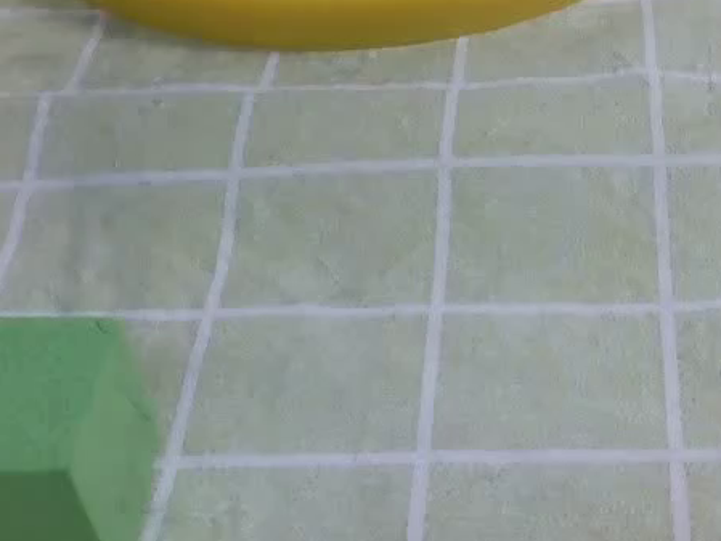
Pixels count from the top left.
How far away from the viewer does the spot at pixel x=460, y=29 sit? In m, please. Roughly is fine.
=> 0.38
What's the camera's distance to the spot at pixel x=720, y=68? In m, please. Roughly is fine.
=> 0.36
How long would a straight line from the spot at pixel x=583, y=20 to the spot at pixel x=720, y=68 be? In m, please. Roughly is fine.
=> 0.04
Estimate the camera's range to the spot at pixel x=93, y=381. In m, please. Roughly is fine.
=> 0.25
The spot at pixel x=532, y=520 or the spot at pixel x=334, y=209: which one is farther away from the camera?
=> spot at pixel x=334, y=209
